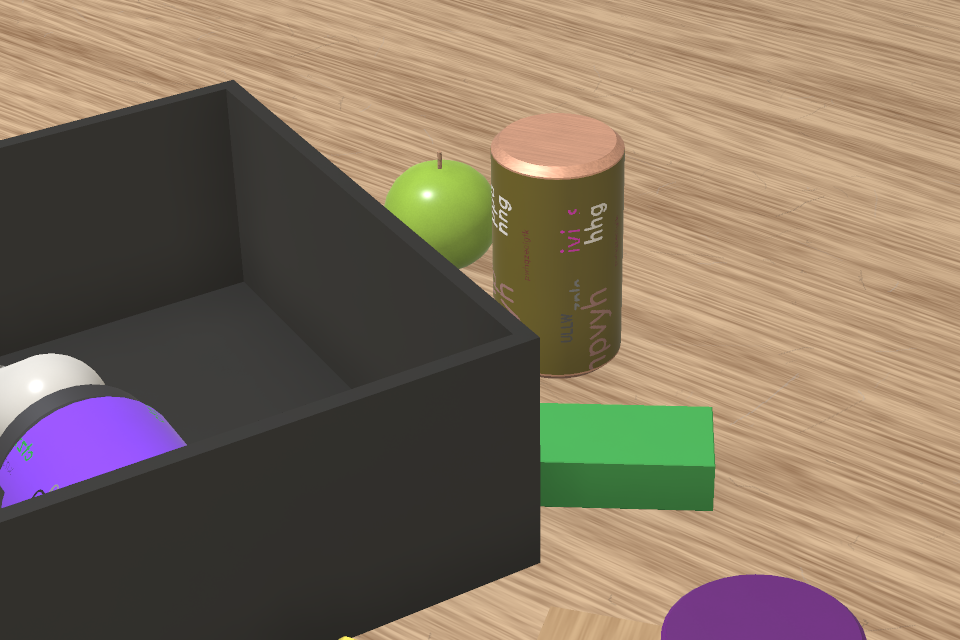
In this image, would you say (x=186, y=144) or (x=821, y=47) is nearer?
(x=186, y=144)

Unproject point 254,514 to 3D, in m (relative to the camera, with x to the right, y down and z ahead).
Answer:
(-0.090, 0.078, 0.822)

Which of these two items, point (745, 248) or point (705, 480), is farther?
point (745, 248)

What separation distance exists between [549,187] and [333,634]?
0.25 m

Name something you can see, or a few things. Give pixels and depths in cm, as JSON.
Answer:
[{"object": "can", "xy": [560, 236], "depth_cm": 100.1}]

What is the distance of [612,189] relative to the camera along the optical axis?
100.2cm

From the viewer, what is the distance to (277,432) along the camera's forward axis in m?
0.81

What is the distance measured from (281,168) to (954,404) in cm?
35.7

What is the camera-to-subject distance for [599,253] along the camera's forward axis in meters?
1.01

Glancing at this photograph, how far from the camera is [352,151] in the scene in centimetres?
126.9

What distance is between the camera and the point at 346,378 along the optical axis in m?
1.04

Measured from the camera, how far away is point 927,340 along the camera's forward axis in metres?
1.07

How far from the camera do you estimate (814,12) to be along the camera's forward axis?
4.709 feet

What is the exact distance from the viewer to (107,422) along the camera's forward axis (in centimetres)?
86.5

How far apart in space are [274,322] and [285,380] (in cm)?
5.7

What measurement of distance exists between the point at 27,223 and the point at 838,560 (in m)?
0.44

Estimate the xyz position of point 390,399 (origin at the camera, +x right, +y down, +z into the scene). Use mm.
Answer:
(-36, 32, 832)

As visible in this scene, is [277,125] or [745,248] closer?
[277,125]
